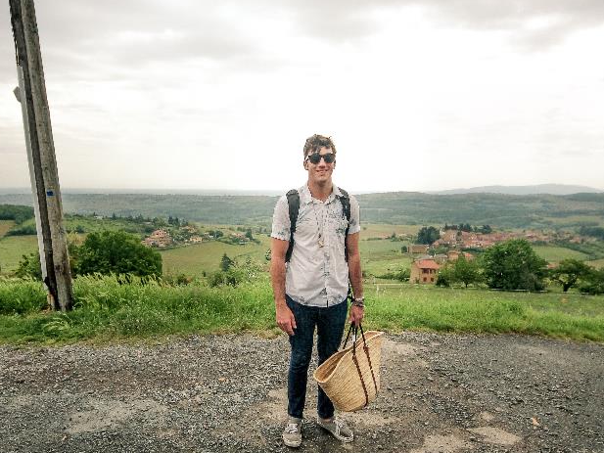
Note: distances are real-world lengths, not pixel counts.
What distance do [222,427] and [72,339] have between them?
3.41 m

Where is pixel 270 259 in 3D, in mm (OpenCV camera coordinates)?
(-230, 264, 3226)

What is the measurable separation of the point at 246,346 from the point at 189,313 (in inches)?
62.5

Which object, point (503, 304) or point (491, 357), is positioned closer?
point (491, 357)

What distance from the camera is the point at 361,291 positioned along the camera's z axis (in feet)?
11.9

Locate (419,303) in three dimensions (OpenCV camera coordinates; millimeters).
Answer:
(2546, 1661, 8367)

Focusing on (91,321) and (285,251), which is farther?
(91,321)

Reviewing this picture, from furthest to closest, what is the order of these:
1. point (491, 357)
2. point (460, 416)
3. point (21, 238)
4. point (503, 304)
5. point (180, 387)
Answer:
point (21, 238)
point (503, 304)
point (491, 357)
point (180, 387)
point (460, 416)

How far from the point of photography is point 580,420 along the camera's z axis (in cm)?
383

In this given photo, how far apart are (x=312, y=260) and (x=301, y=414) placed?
1.39m

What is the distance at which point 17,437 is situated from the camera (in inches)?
150

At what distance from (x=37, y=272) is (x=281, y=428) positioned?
14584 millimetres

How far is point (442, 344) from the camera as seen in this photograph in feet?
19.7

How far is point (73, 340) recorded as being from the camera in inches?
240

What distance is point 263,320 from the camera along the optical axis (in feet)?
22.1

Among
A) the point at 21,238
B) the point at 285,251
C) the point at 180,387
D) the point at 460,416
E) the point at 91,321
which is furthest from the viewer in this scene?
the point at 21,238

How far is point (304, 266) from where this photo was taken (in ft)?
10.8

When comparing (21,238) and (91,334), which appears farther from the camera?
(21,238)

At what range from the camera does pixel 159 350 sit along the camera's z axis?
573 cm

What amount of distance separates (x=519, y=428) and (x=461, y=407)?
575mm

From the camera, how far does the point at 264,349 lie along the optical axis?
5.72 metres

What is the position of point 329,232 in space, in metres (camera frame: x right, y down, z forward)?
(0.24, 0.05, 3.30)

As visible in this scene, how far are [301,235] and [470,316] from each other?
5.27 m
